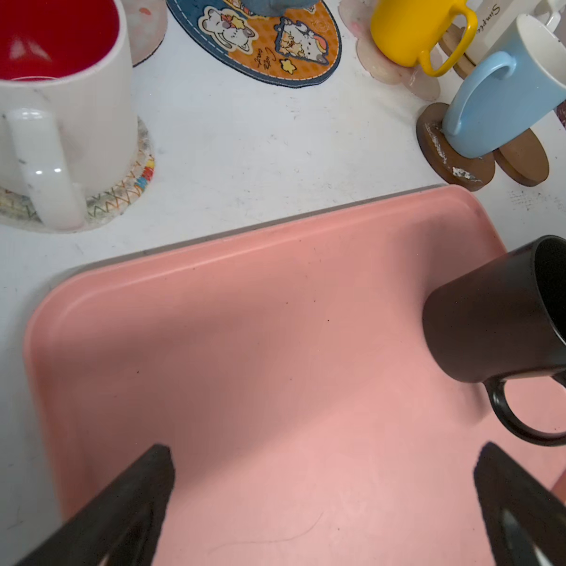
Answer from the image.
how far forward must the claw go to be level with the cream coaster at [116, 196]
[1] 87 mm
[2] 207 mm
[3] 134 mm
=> [3] 134 mm
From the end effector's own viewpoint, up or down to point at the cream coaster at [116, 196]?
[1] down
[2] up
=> [2] up
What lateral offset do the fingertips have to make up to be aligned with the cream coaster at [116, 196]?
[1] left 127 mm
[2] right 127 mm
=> [1] left 127 mm
